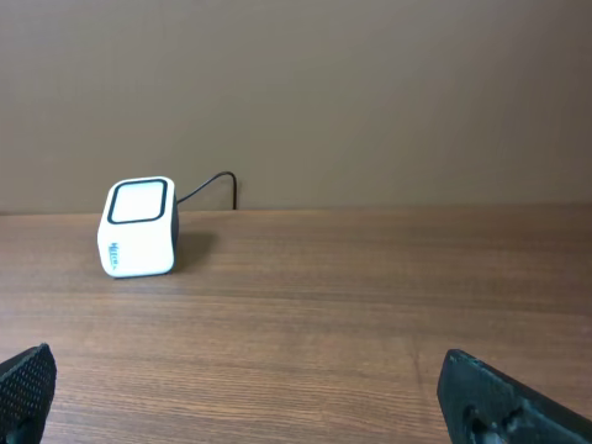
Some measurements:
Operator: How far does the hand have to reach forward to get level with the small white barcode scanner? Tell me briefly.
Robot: Approximately 36.3 cm.
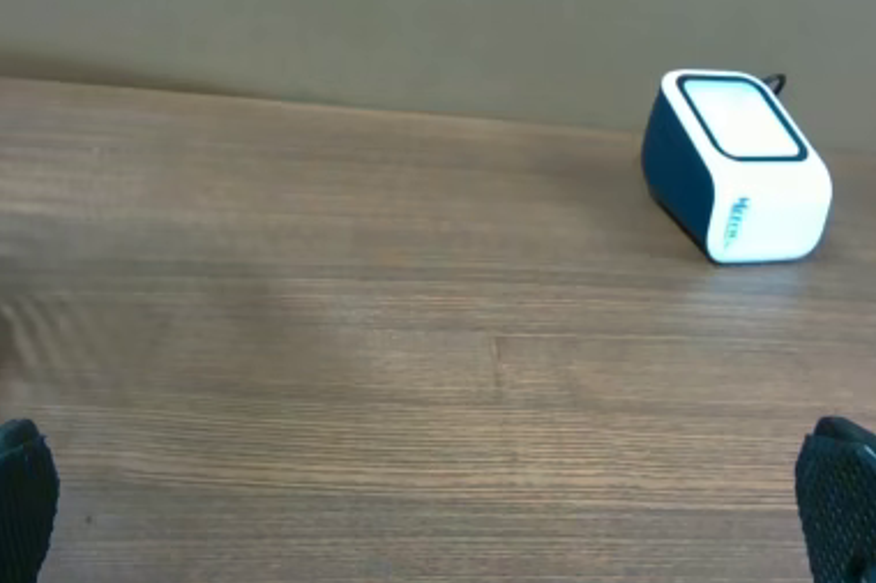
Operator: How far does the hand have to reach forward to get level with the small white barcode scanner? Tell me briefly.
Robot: Approximately 34.8 cm.
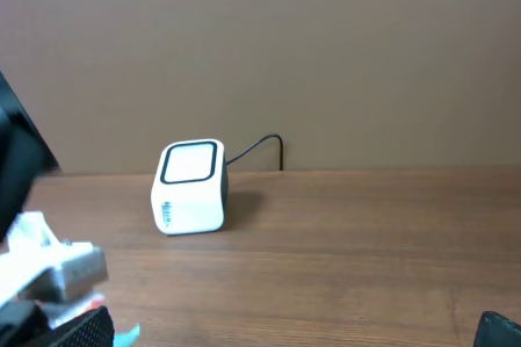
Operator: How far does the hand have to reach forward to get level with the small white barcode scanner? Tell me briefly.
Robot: Approximately 36.2 cm.
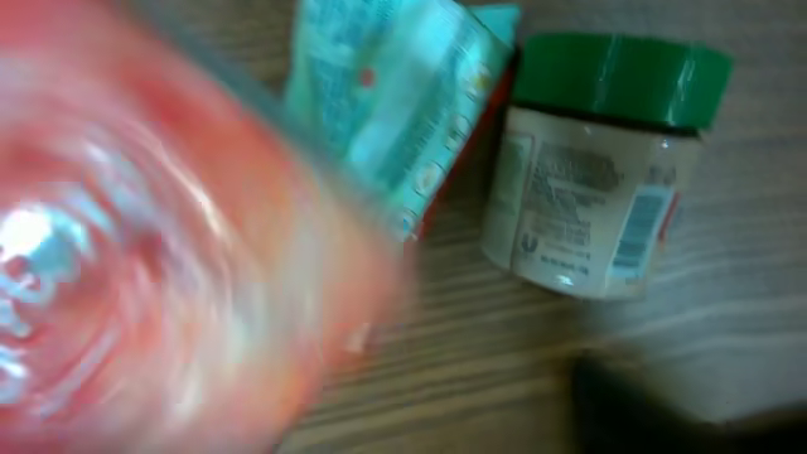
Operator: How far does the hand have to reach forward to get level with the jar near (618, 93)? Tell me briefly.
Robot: Approximately 5.4 cm.
